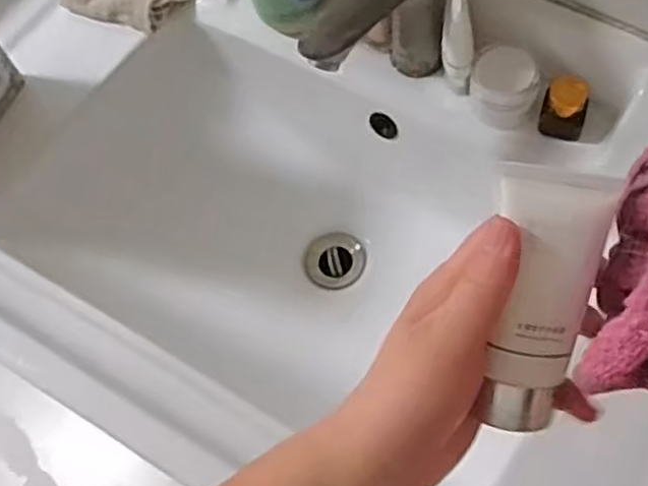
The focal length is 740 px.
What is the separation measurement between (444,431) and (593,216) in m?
0.111

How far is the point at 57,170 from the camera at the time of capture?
70.0 cm

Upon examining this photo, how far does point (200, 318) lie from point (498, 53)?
405 mm

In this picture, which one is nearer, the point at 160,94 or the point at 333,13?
the point at 333,13

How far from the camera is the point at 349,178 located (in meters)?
0.797

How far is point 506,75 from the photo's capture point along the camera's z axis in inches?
24.10

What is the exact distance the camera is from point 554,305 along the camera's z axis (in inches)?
12.16

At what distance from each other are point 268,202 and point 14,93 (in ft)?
0.819

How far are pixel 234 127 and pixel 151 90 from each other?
0.086 meters

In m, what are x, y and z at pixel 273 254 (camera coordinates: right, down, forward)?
(-0.050, 0.014, 0.805)

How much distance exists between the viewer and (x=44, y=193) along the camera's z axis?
2.280 feet

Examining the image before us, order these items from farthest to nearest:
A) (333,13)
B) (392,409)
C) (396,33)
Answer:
(396,33) > (333,13) > (392,409)

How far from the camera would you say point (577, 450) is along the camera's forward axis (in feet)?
1.661

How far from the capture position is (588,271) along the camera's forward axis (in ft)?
1.007

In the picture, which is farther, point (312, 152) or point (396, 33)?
point (312, 152)

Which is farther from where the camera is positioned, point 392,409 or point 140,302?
point 140,302

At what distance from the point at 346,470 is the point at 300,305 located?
518 mm

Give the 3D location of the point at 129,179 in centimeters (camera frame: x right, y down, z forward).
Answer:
(-18.0, -5.9, 74.1)

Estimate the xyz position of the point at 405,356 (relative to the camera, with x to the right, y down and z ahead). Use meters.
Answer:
(0.034, 0.047, 0.302)

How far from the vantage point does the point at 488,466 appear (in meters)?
0.527

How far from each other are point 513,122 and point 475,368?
371 millimetres

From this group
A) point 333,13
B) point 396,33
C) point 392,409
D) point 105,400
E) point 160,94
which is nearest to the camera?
point 392,409

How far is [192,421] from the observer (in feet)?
1.945
